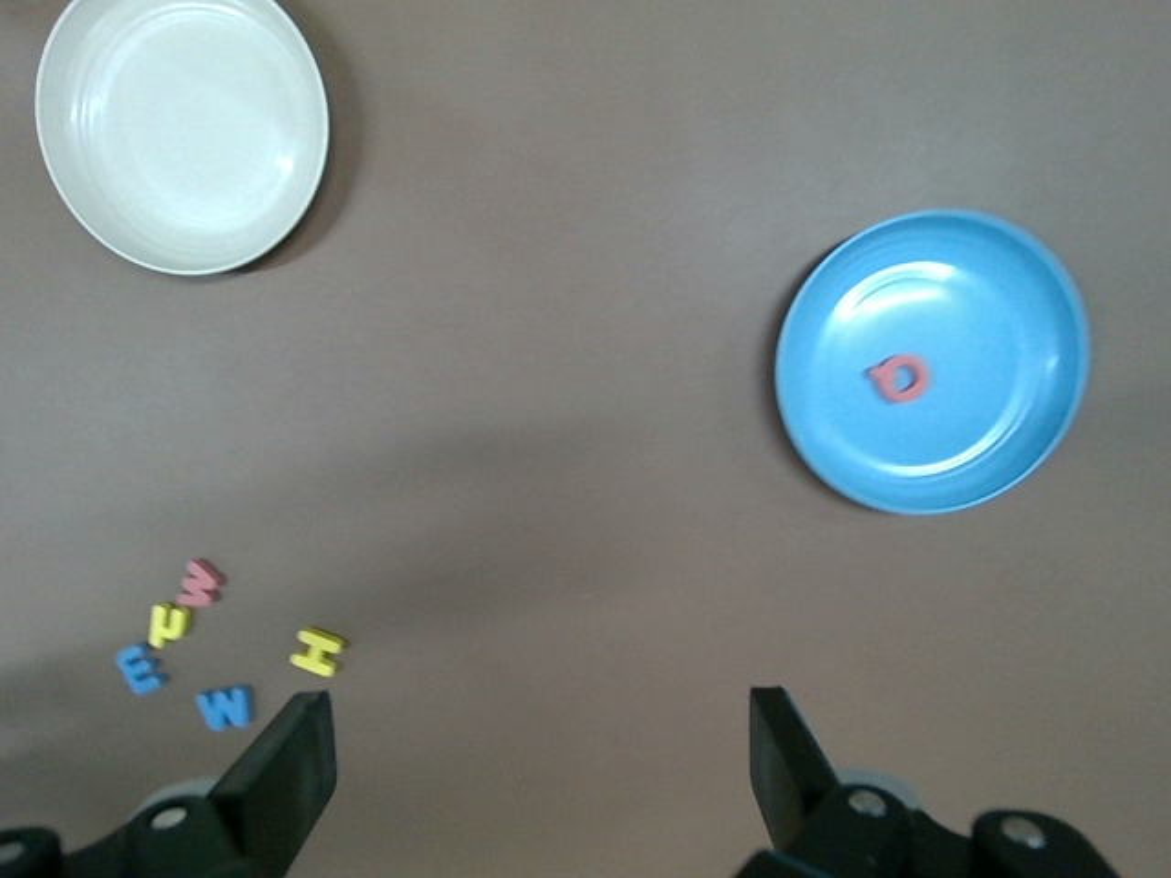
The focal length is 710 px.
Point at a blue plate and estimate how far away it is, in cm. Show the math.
Pixel: (934, 355)
Edge pixels: (776, 362), (1087, 362)
Span in the image = 1087 − 776 = 311 px
Actual span ≈ 19.9 cm
Distance = focal length × actual span ÷ span in the image = 710 × 19.9 ÷ 311 = 45.4 cm
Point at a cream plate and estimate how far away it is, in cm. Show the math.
Pixel: (185, 114)
Edge pixels: (39, 137), (328, 137)
Span in the image = 328 − 39 = 289 px
Actual span ≈ 20.1 cm
Distance = focal length × actual span ÷ span in the image = 710 × 20.1 ÷ 289 = 49.4 cm
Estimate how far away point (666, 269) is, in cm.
48.4
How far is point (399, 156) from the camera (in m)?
0.484
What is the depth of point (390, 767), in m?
0.553
